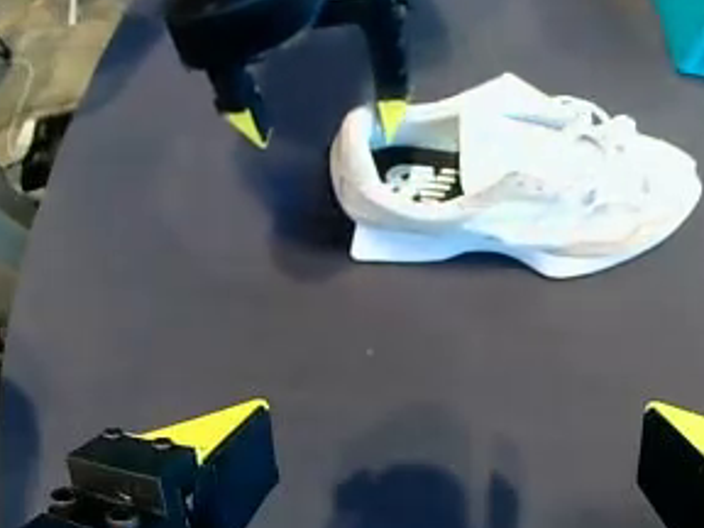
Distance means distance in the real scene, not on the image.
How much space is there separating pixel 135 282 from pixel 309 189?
0.174 metres

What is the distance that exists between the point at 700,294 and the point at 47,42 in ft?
7.331

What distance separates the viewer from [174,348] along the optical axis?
0.401m

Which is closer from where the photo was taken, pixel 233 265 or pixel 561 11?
pixel 233 265

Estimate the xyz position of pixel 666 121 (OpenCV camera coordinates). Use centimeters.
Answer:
(29.4, -13.5, 40.8)

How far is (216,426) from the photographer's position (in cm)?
10.0

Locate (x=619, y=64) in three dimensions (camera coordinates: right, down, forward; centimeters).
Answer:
(26.1, -20.0, 43.5)

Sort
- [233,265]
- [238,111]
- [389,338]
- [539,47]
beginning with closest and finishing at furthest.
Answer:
1. [238,111]
2. [389,338]
3. [233,265]
4. [539,47]

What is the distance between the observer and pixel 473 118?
332 millimetres

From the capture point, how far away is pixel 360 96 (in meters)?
0.456

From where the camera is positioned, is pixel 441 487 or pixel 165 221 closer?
pixel 441 487

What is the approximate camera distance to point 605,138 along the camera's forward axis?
0.323 metres

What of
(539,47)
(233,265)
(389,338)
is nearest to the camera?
(389,338)

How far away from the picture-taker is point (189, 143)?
0.464m

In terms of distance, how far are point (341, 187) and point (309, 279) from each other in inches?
3.83

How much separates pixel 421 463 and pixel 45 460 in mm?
335

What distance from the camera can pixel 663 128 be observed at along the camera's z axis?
406mm

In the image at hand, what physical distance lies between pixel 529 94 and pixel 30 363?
0.487m

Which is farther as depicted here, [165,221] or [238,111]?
[165,221]

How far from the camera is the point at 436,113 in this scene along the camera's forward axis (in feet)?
1.130

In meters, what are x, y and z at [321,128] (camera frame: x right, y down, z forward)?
(-0.030, -0.120, 0.449)

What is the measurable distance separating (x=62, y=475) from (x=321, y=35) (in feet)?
1.593

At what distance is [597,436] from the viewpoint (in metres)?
0.334
